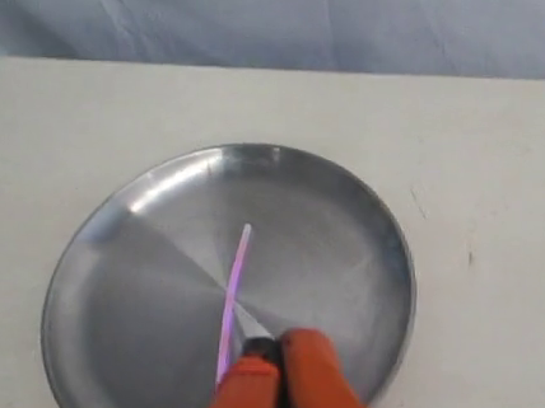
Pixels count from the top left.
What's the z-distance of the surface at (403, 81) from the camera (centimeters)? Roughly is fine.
Its depth is about 57 centimeters.
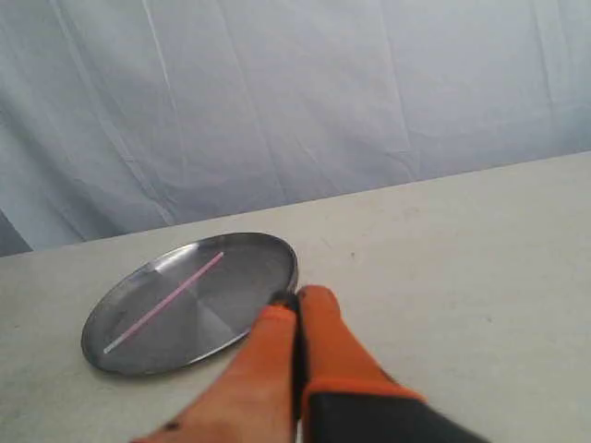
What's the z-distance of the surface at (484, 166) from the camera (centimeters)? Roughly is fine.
Its depth is about 80 centimeters.
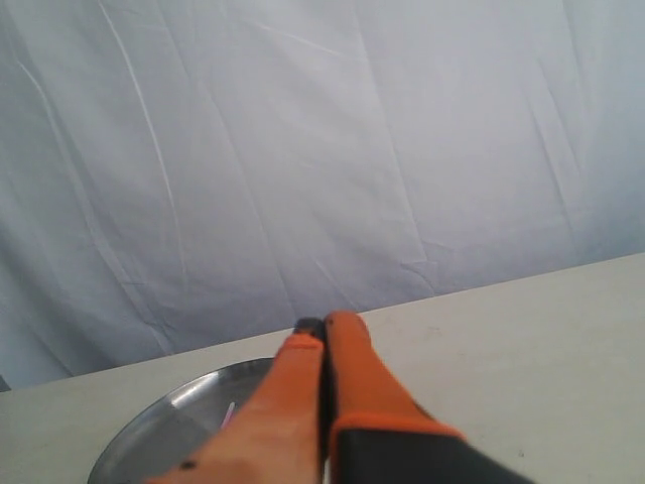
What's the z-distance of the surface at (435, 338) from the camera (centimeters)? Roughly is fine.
Its depth is about 61 centimeters.
